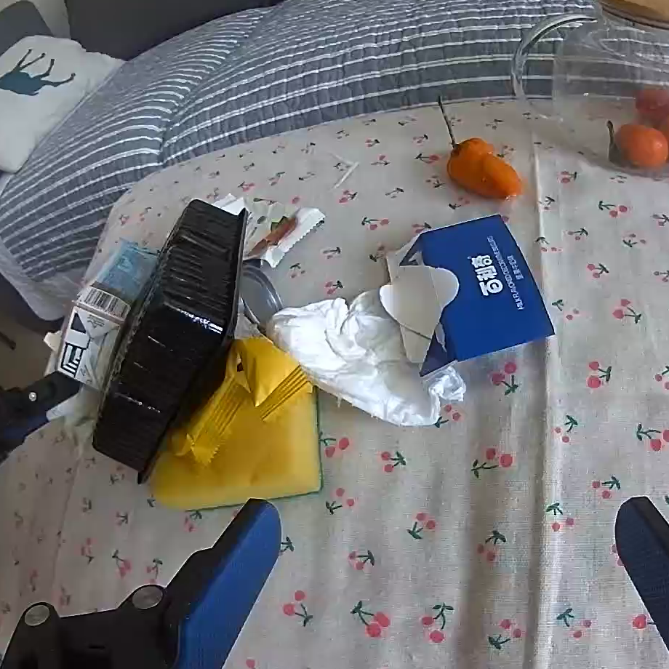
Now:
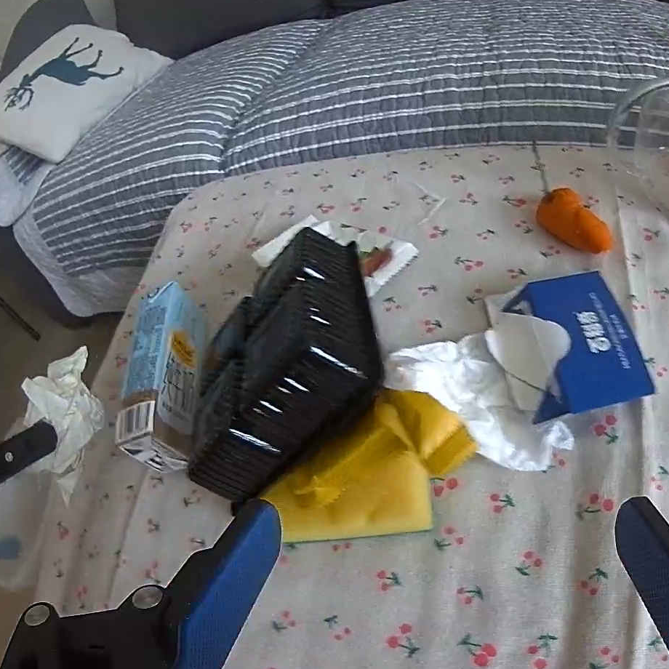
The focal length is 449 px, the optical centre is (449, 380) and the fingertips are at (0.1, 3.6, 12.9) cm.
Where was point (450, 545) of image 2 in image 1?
[341, 507]
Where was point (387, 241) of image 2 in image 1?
[295, 210]
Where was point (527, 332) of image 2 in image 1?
[426, 285]
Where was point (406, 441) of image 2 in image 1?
[248, 390]
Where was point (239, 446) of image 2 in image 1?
[123, 409]
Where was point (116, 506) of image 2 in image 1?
[58, 489]
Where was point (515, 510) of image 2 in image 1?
[407, 468]
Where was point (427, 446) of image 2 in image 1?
[260, 392]
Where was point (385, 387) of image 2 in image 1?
[234, 339]
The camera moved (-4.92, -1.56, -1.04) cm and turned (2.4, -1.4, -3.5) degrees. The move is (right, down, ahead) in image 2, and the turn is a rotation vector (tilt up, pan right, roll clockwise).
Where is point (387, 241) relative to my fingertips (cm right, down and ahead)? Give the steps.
In image 1: (295, 210)
Lens distortion: too large to triangulate
Depth by eye ~ 29.7 cm
Right of the camera ~ -4.3 cm
Down from the camera ~ -9.6 cm
Offset = (right, down, depth) - fingertips = (-4.3, -9.6, 29.7) - (0.1, 3.6, 12.9) = (-4.4, -13.2, 16.8) cm
Between the fingers? no
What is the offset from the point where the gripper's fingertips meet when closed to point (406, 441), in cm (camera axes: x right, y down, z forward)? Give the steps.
In image 1: (248, 390)
Lens distortion: too large to triangulate
Depth by eye ~ 15.2 cm
Right of the camera = (x - centre x) * depth / focal length = (406 - 449) * 15.2 / 449 = -1.5 cm
Down from the camera = (y - centre y) * depth / focal length = (441 - 380) * 15.2 / 449 = 2.1 cm
Offset = (right, down, depth) - fingertips = (-1.5, 2.1, 15.2) - (0.1, 3.6, 12.9) = (-1.6, -1.5, 2.3) cm
Between the fingers? no
